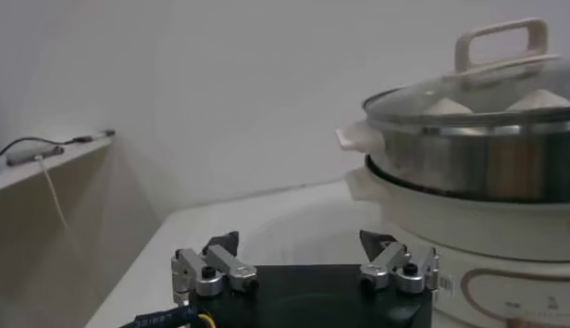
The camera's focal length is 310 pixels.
Operator: Do you think the point at x=18, y=285 or the point at x=524, y=176 is closer to the camera?
Robot: point at x=524, y=176
Operator: For this image, determine the depth of the steamer near x=476, y=167. (in centimeters)
Robot: 24.1
Operator: Estimate the distance from the camera to the point at x=198, y=76. (in centimeters)
Robot: 67.6
Operator: Estimate the distance from the camera to the point at x=291, y=249. (in centimeters)
Robot: 49.9
Operator: In terms of distance from the camera, by what margin does the point at x=346, y=116 exceed the point at x=335, y=223 (centimeters)?
Robot: 14.7
Operator: What depth does the camera see the point at x=382, y=8 at (centimeters)?
Robot: 63.4
